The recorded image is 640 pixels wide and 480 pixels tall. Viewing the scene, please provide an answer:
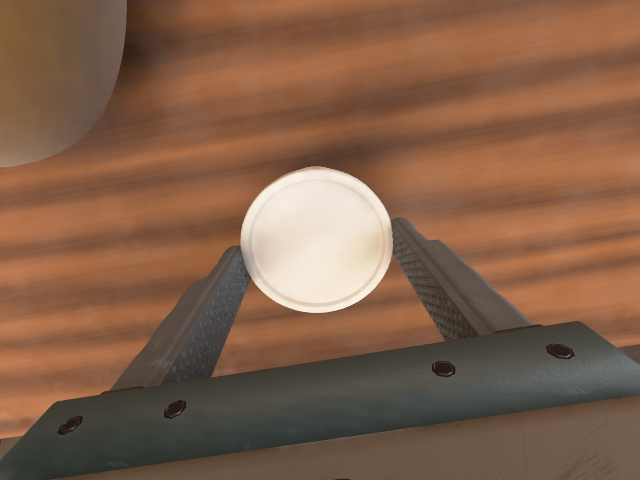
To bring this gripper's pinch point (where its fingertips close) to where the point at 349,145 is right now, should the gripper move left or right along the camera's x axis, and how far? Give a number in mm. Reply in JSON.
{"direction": "right", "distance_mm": 26}

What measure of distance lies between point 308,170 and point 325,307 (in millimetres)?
90

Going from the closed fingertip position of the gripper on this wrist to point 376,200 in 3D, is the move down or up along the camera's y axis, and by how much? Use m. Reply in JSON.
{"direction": "up", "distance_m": 0.029}

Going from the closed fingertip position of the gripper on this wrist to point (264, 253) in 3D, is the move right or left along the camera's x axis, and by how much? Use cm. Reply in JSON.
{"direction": "left", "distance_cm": 3.3}

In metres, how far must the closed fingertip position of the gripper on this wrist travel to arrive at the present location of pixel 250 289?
0.131

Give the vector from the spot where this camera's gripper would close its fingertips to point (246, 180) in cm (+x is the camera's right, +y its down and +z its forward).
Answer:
(-6.2, -5.7, 6.9)

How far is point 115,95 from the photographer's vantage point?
253 mm

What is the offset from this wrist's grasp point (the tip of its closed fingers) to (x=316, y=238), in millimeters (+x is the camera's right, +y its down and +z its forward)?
(-1, -7, -10)

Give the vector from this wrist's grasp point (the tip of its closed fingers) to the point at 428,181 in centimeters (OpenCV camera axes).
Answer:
(9.5, -5.7, 7.2)

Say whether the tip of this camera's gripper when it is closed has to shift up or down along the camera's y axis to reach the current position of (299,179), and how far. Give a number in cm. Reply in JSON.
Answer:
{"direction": "up", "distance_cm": 4.0}

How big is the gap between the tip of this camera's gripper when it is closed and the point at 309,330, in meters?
0.150

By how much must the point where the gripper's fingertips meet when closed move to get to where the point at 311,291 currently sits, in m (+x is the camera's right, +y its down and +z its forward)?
(-0.004, 0.028, 0.002)

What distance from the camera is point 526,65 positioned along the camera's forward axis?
25.1cm

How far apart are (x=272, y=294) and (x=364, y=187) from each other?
89 mm

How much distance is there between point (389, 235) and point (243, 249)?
9.0 centimetres

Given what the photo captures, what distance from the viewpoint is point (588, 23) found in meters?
0.242

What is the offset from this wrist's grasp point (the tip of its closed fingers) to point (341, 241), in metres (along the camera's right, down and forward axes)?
(0.014, -0.005, -0.009)

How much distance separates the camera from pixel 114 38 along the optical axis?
0.549 ft

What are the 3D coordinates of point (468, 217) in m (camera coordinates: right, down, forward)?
(0.134, -0.020, 0.292)

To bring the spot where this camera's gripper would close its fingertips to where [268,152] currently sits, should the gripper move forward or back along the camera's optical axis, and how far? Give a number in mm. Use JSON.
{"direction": "forward", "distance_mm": 62}
